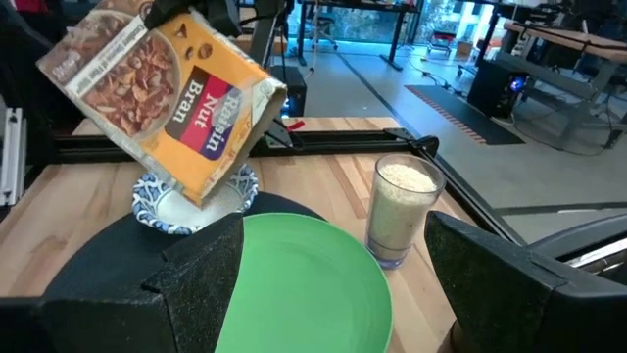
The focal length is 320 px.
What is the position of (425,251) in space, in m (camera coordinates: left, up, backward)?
(-0.166, -0.115, -0.479)

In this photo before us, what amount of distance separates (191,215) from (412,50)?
5042 mm

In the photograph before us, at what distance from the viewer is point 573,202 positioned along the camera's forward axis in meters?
2.075

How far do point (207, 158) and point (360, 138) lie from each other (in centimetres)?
42.0

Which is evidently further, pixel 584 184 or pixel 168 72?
pixel 584 184

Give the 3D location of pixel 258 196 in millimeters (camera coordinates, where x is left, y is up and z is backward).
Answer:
(97, -36, -540)

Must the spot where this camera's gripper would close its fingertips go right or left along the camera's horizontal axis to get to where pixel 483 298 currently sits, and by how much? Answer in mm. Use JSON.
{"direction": "right", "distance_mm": 31}

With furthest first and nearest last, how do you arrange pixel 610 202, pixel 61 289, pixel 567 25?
1. pixel 567 25
2. pixel 610 202
3. pixel 61 289

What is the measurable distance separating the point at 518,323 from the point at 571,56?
3.886m

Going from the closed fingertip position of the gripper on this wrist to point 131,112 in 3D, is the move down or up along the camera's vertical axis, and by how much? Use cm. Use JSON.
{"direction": "up", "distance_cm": 10.3}

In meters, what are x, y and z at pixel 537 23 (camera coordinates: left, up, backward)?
(-2.338, 1.601, -3.321)

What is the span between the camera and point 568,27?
10.464 feet

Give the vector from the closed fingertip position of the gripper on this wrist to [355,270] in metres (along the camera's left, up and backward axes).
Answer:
(-0.040, -0.103, -0.299)

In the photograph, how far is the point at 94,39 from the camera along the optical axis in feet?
1.443

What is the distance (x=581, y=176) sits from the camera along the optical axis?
2.388m

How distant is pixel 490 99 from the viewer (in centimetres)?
329.8

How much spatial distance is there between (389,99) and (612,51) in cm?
176.5

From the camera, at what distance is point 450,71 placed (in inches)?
174.51

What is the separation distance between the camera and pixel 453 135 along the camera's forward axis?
2.782m

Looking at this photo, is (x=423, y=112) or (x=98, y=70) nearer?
(x=98, y=70)

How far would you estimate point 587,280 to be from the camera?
0.061 meters

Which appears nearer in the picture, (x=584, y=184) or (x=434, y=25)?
(x=584, y=184)

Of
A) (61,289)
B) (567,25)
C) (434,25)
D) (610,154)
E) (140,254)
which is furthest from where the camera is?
(434,25)

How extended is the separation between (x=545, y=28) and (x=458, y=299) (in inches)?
157.14

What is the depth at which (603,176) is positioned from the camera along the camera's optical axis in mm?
2421

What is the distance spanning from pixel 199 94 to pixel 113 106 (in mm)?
124

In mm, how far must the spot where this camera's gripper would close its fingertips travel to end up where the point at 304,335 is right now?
280
